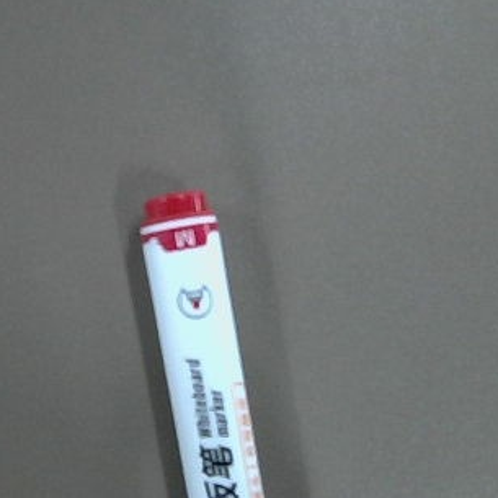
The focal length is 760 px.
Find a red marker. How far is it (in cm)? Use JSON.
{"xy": [178, 229], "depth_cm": 14.5}
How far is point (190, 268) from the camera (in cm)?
14.5
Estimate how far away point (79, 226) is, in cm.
16.0
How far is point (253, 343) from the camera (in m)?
0.162
